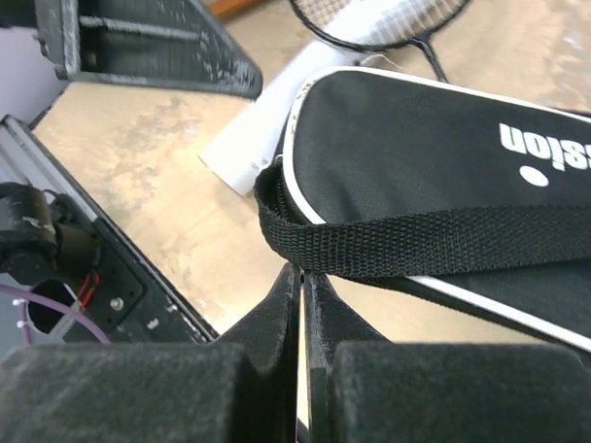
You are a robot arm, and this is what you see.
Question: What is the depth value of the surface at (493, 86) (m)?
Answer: Depth: 0.423 metres.

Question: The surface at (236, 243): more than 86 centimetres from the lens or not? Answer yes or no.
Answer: No

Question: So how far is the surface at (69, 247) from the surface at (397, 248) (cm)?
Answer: 44.7 centimetres

